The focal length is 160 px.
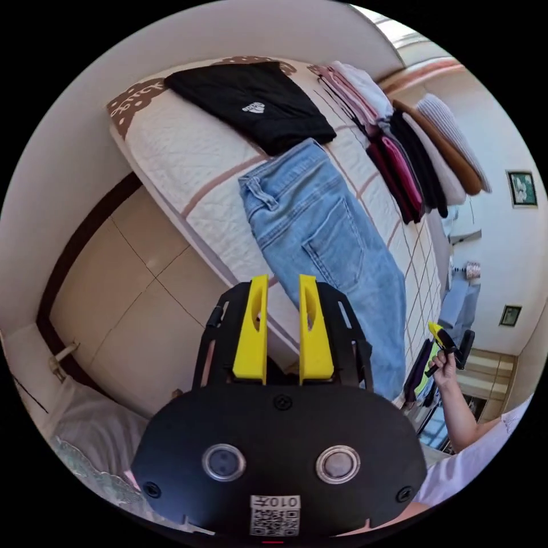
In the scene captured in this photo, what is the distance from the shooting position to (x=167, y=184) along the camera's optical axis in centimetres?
23.0

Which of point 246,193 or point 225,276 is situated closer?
point 246,193

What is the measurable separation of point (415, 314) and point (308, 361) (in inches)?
37.19

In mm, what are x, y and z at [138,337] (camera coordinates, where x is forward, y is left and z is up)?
(711, 822, -343)

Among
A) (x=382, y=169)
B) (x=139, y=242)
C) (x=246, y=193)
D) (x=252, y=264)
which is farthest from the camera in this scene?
(x=139, y=242)

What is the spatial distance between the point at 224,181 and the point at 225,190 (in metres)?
0.018

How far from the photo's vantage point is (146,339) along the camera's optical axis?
0.734 m

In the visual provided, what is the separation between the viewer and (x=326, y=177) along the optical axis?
0.861 feet

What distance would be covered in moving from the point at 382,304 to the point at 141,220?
3.936ft

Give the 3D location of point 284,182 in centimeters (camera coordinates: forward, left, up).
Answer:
(22.6, -1.4, 15.3)

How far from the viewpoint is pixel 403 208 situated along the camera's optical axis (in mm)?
502

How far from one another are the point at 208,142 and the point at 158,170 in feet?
0.365

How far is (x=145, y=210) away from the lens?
69.5 centimetres

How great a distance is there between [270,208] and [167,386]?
4.018 ft

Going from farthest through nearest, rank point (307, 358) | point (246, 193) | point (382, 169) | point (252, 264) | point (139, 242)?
point (139, 242)
point (382, 169)
point (252, 264)
point (246, 193)
point (307, 358)

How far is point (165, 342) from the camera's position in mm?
787

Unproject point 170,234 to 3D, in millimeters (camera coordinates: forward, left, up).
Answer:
(773, 591, 257)

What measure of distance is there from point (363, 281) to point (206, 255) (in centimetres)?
37.6

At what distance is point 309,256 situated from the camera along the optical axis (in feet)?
0.879

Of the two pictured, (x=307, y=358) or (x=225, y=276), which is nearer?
(x=307, y=358)

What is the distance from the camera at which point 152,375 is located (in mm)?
743

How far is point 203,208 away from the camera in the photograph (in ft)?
0.834

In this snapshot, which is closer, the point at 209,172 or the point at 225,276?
the point at 209,172
